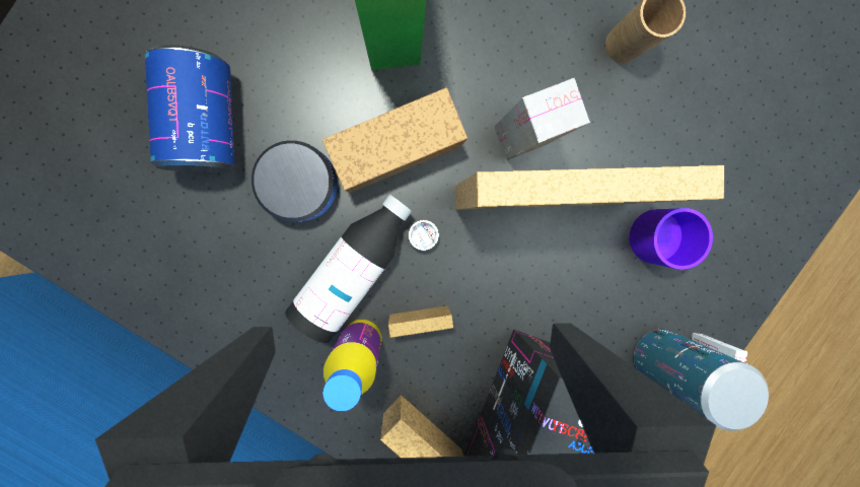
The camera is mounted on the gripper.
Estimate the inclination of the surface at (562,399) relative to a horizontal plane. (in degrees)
0 deg
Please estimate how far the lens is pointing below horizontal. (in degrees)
85 deg
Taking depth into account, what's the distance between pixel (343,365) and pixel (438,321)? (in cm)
12cm
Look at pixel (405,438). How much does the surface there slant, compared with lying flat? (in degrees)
0 deg
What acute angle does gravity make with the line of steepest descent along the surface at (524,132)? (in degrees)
0 deg
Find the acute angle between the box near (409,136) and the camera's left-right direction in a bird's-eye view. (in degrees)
23 deg
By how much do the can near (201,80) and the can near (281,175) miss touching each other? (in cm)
2cm
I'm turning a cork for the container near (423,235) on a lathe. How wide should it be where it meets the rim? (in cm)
3cm
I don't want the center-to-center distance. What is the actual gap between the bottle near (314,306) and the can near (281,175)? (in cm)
3cm
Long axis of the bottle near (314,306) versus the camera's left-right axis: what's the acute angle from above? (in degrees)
53 deg
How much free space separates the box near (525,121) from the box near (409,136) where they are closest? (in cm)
4cm
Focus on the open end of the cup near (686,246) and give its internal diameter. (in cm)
6cm
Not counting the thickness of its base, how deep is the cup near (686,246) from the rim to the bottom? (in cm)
4cm
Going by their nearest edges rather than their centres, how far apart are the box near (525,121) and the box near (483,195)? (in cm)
3cm
